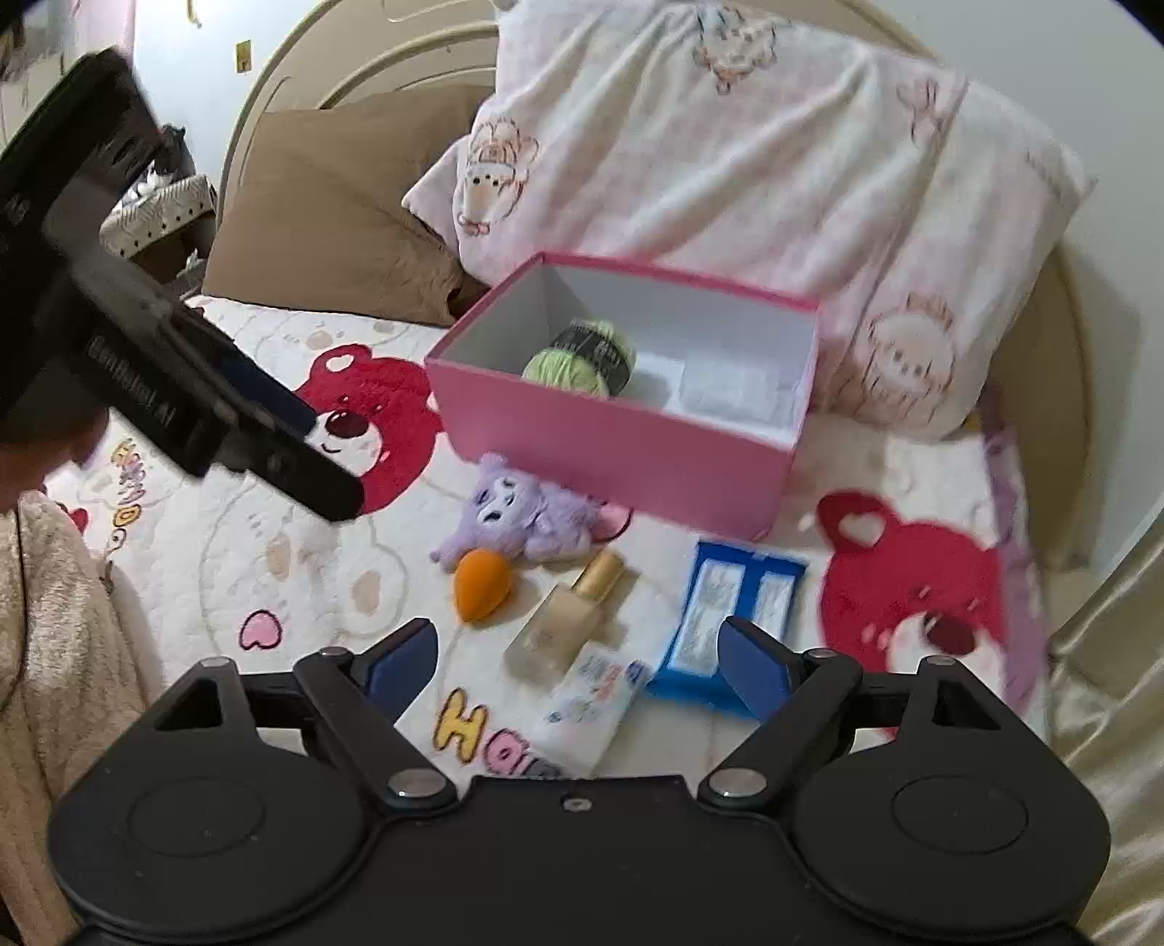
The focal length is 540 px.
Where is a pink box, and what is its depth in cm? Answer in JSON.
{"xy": [700, 468], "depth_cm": 35.9}
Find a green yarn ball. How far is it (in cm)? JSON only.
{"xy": [555, 369], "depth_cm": 43.3}
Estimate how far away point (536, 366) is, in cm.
44.6
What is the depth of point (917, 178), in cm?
34.6
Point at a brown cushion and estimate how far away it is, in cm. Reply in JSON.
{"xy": [317, 231], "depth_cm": 62.9}
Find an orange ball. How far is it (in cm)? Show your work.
Location: (482, 579)
Endpoints: (483, 549), (483, 618)
Apparent span = 618 - 549 = 69 px
Physical span ~ 4.8 cm
Distance = focal length * physical span / apparent span = 540 * 4.8 / 69 = 37.6 cm
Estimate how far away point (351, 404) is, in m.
0.53
